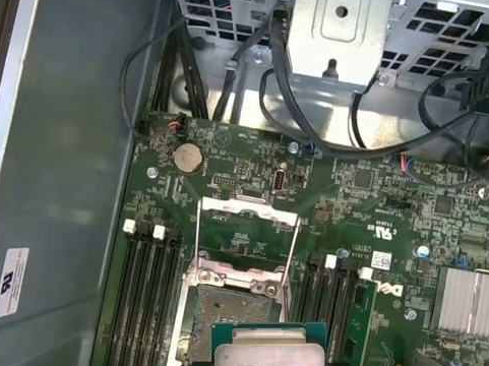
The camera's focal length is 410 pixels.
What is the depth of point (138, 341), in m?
0.28
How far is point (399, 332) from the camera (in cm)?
27.6
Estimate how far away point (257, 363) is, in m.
0.15
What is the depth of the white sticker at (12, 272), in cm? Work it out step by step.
True span ≈ 3.0 cm
Edge pixels: (4, 315), (17, 248)
Apparent span = √((17 - 4)² + (315 - 248)²) = 68 px
Distance from the camera = focal length × true span / apparent span = 410 × 3.0 / 68 = 18.1 cm
